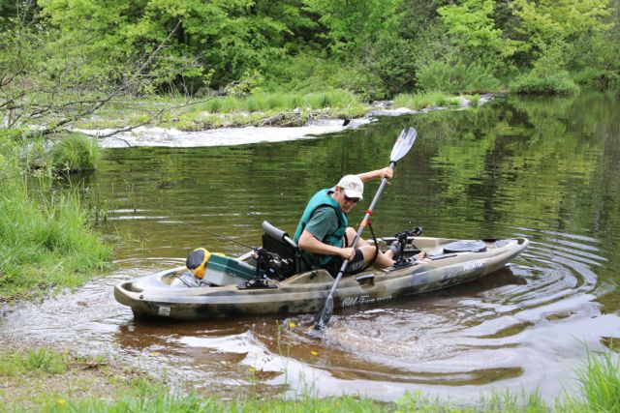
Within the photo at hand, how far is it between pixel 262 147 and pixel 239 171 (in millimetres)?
3794

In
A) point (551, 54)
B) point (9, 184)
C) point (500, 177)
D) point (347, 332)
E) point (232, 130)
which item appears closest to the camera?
point (347, 332)

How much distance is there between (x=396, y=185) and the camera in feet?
42.8

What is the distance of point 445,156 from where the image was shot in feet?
55.0

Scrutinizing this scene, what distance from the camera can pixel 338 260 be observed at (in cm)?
696

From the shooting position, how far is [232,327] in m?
6.17

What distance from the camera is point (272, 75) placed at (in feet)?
107

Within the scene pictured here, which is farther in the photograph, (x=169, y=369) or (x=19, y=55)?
(x=19, y=55)

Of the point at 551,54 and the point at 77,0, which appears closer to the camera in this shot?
the point at 77,0

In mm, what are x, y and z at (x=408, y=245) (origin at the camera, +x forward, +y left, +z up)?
(8250, -1171, -462)

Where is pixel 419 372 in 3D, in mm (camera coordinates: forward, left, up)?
(5184, -823, -1247)

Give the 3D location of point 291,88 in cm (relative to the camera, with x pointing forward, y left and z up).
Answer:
(3148, 86, 537)

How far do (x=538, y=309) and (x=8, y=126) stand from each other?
5955mm

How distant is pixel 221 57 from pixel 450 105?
1064cm

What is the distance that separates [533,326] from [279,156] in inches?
416

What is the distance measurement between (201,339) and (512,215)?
248 inches

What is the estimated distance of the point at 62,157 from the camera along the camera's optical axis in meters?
12.8

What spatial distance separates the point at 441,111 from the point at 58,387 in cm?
2462

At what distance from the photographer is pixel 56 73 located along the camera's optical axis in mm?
8828

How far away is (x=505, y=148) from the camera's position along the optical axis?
59.5 feet

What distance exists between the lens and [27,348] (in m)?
5.15

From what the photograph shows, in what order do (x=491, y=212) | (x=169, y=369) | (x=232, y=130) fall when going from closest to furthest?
1. (x=169, y=369)
2. (x=491, y=212)
3. (x=232, y=130)

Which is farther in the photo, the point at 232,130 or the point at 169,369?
the point at 232,130
